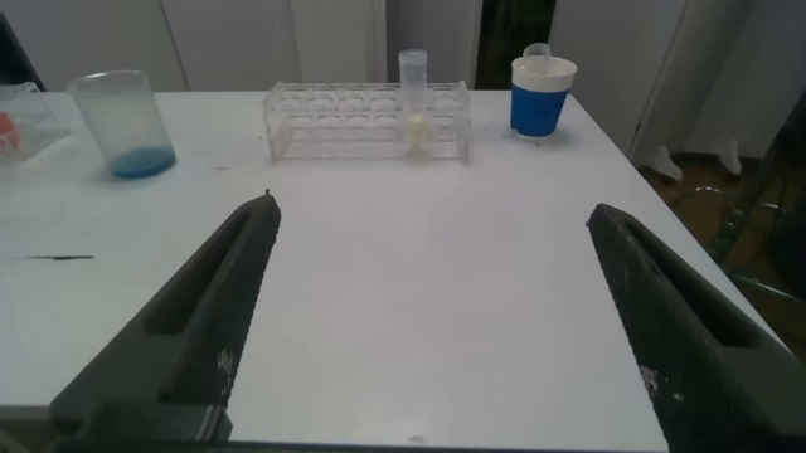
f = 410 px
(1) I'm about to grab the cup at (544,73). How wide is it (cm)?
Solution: 6.8 centimetres.
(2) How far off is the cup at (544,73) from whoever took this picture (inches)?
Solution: 19.8 inches.
